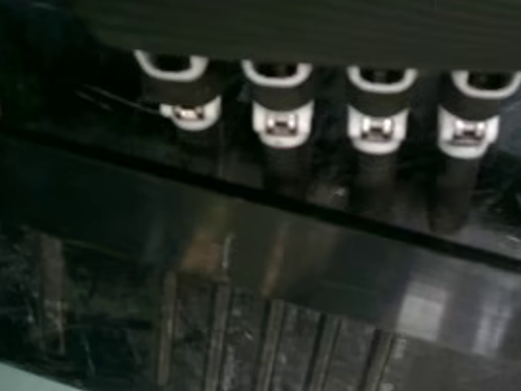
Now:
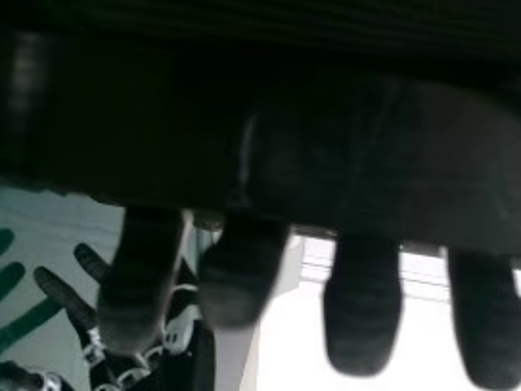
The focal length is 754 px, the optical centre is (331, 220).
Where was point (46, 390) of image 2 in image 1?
out of view
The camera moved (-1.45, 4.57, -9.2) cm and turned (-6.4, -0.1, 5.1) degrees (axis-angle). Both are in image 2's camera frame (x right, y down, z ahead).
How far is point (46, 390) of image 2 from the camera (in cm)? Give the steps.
In image 1: out of view, so can't triangulate
Depth by eye ~ 32.4 cm
